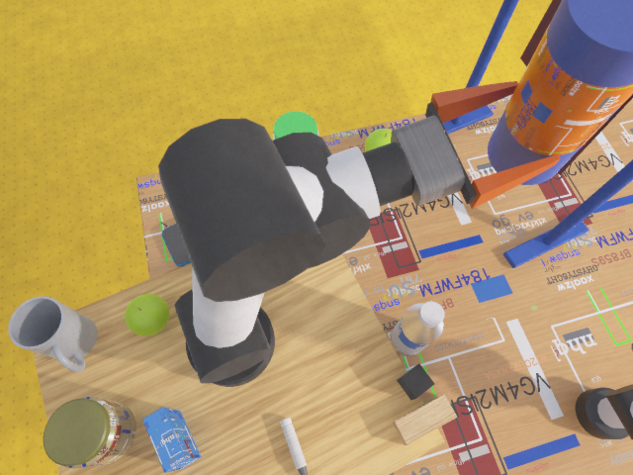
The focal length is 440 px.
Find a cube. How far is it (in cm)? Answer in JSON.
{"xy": [415, 382], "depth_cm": 63.2}
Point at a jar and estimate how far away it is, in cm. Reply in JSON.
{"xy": [89, 432], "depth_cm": 54.0}
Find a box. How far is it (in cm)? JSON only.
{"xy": [171, 438], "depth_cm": 55.0}
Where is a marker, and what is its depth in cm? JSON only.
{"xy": [294, 446], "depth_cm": 61.3}
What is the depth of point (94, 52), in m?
2.05
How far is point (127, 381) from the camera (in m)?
0.66
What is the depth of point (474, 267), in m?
0.75
